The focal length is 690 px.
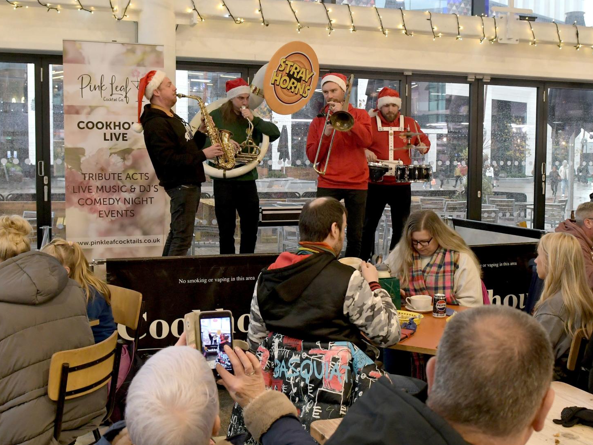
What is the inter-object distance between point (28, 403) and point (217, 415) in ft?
4.45

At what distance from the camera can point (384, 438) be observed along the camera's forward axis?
1223 mm

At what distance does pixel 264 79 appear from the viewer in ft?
19.6

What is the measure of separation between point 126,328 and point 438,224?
2.25 meters

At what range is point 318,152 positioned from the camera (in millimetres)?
6077

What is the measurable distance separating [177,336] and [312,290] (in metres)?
2.35

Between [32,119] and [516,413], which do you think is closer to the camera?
[516,413]

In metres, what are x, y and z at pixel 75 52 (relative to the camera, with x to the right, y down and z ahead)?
(-1.92, -1.48, 6.11)

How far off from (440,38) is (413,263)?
474 cm

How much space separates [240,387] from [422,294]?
2.27m

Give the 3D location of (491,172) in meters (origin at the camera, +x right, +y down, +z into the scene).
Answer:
(2.57, -0.66, 8.89)

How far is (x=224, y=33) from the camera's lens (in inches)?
290

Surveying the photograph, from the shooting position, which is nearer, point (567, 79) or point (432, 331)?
point (432, 331)

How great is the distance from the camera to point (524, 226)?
8776mm

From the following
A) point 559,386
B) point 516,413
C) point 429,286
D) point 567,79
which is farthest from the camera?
point 567,79

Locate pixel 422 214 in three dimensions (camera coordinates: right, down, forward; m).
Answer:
(0.78, -0.05, 4.16)

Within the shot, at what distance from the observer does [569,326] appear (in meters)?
3.39

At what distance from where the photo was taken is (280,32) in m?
7.58

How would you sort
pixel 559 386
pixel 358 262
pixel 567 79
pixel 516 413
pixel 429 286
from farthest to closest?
pixel 567 79, pixel 429 286, pixel 358 262, pixel 559 386, pixel 516 413

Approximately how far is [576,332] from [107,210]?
14.3ft

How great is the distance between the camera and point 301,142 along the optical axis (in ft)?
27.0

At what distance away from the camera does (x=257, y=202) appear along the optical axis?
19.9 ft

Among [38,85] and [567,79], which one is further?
[567,79]
